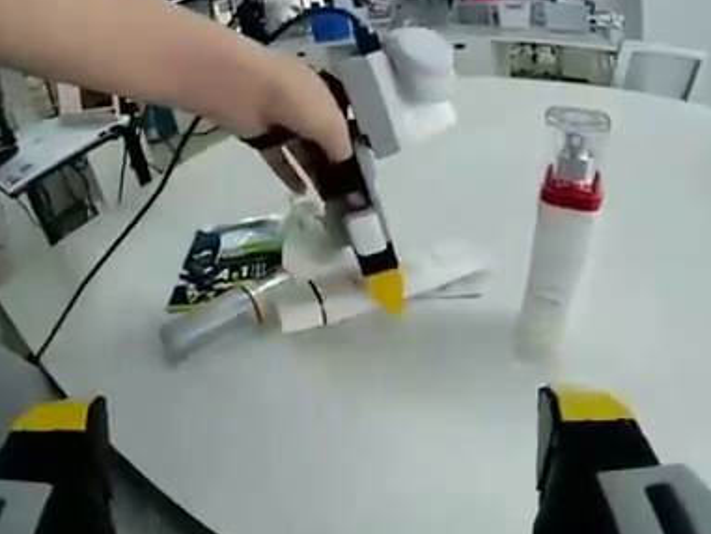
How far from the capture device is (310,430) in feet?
0.800

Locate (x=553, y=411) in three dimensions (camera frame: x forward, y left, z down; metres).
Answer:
(0.089, -0.052, 0.039)

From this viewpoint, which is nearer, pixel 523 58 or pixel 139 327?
pixel 139 327

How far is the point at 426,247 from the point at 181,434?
280mm

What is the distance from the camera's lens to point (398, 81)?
222mm

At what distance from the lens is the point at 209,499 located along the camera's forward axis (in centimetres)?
20.3

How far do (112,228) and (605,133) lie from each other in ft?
2.052

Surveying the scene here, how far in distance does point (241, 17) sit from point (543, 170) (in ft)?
15.711

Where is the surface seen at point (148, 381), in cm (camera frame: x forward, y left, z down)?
(28.5, 16.8, 10.0)

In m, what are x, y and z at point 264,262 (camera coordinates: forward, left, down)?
(0.402, 0.095, -0.004)

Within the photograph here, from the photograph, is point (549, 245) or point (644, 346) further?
point (644, 346)

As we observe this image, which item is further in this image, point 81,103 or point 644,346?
point 81,103

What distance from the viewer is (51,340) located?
12.91 inches

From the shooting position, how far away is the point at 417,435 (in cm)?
23.2

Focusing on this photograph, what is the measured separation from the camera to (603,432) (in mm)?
74

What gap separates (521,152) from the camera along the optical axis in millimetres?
558

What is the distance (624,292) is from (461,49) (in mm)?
2250

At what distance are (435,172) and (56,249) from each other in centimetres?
60.1

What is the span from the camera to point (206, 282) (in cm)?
38.4

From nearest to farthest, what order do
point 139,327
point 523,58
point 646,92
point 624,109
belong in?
point 139,327 → point 624,109 → point 646,92 → point 523,58

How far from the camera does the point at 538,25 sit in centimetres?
236.0

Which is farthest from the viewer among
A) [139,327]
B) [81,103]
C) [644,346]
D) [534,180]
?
[81,103]

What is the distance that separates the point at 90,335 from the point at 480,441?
0.367 metres
